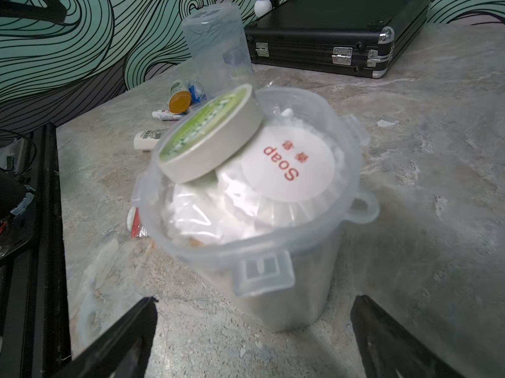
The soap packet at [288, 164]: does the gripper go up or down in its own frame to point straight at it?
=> In the tool frame, pointing straight at the soap packet at [288, 164] requires the gripper to move up.
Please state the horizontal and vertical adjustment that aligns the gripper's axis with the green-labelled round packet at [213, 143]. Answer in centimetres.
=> Shift 1.4 cm to the left and 6.6 cm up.
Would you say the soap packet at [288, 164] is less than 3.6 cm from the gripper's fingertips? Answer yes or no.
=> No
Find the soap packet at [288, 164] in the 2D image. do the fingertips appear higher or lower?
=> The fingertips are lower in the 2D image.
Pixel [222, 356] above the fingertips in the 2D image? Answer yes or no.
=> No.
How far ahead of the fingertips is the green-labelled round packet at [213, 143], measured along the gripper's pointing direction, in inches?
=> I'd say 0.5 in.
